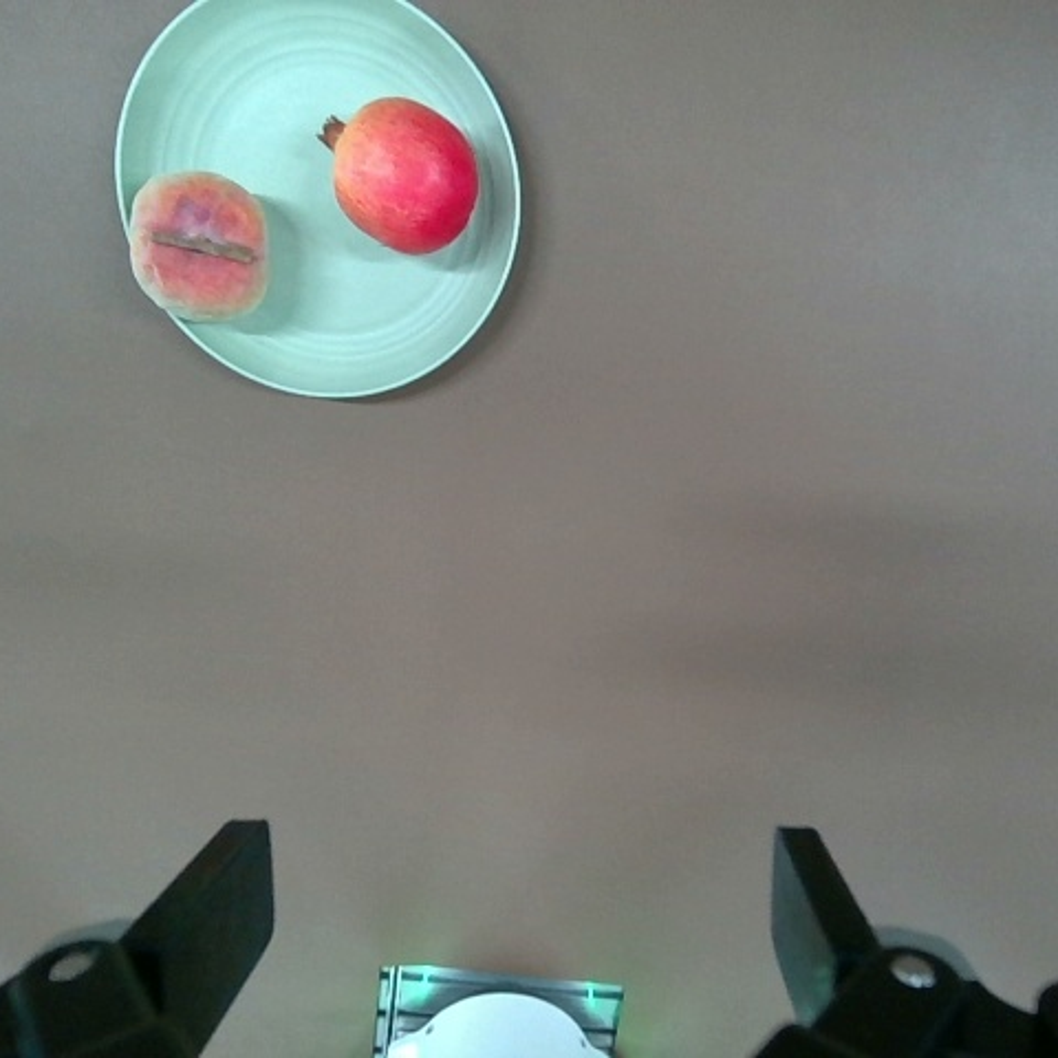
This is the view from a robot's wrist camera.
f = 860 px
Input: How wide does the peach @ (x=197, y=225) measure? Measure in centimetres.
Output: 6.8
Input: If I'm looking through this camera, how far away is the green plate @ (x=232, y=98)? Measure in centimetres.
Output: 48.3
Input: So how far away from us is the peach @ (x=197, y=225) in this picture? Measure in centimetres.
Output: 44.4
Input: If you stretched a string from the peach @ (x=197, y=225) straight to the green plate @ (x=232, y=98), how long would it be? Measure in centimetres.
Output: 9.6
